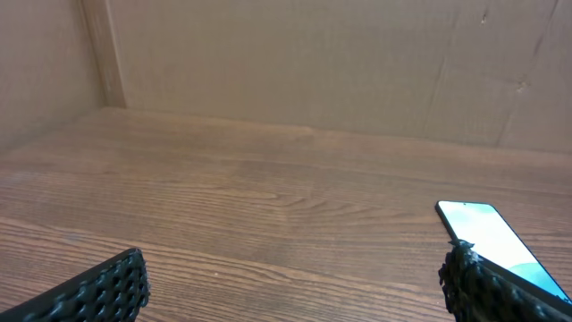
### Which way to the phone from the tool tip, left or right?
Right.

### depth of the phone
A rough figure will do.
Around 35 cm.

